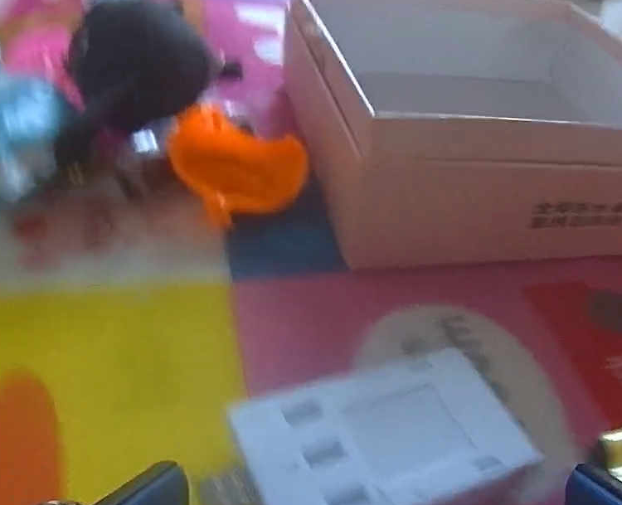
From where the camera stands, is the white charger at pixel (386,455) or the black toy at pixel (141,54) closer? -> The white charger is closest.
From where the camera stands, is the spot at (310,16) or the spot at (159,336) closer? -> The spot at (159,336) is closest.
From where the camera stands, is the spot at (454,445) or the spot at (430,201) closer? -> The spot at (454,445) is closest.
